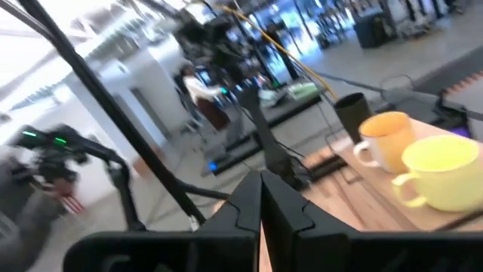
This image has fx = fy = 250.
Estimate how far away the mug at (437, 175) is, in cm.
39.6
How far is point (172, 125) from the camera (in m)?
5.240
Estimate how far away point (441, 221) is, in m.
0.367
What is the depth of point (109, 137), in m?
4.750
